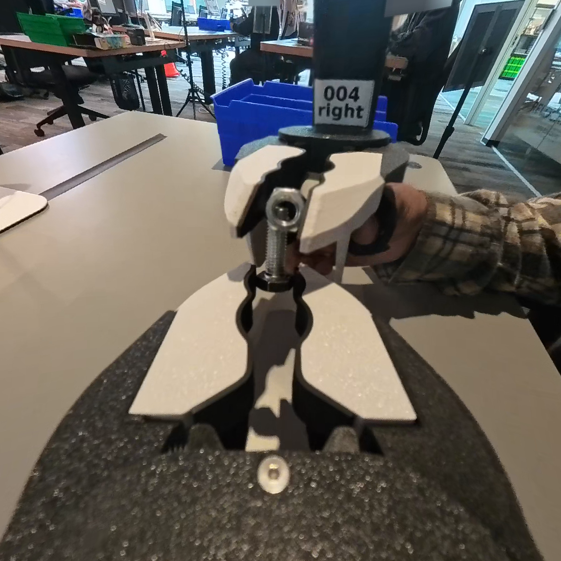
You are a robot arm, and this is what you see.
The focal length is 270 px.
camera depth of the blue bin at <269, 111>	41.4 cm
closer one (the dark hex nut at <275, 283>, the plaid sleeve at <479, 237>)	The dark hex nut
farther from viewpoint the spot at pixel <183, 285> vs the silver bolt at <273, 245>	The spot at pixel <183, 285>
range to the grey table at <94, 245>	30.0 cm
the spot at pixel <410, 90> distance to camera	160.1 cm
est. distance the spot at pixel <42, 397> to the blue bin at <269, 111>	43.0 cm
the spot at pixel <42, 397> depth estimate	17.9 cm
